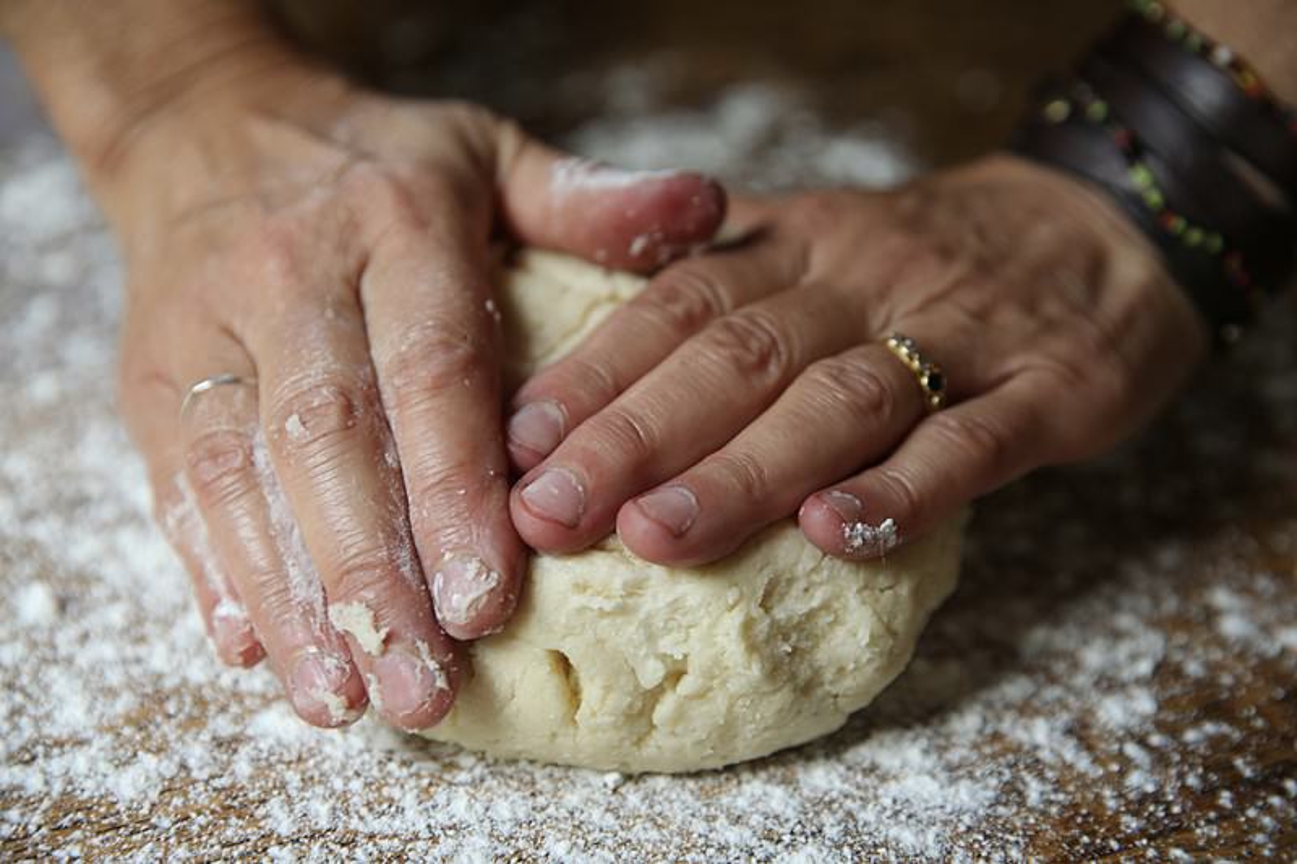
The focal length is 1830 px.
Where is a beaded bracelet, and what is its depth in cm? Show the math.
Position in the image: (1145, 177)
Edge pixels: (1062, 91), (1250, 289)
Size in the image = sqrt((1250 - 1062)^2 + (289 - 91)^2) = 273 px
Real size: about 6.0 cm
Distance = focal length * real size / size in the image = 1830 * 6.0 / 273 = 40.2 cm
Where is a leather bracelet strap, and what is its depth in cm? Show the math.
Position in the image: (1116, 183)
Edge pixels: (1035, 119), (1245, 323)
Size in the image = sqrt((1245 - 1035)^2 + (323 - 119)^2) = 293 px
Real size: about 6.5 cm
Distance = focal length * real size / size in the image = 1830 * 6.5 / 293 = 40.6 cm
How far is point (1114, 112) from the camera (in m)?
0.41
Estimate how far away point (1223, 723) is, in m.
0.36
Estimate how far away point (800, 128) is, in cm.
53.9
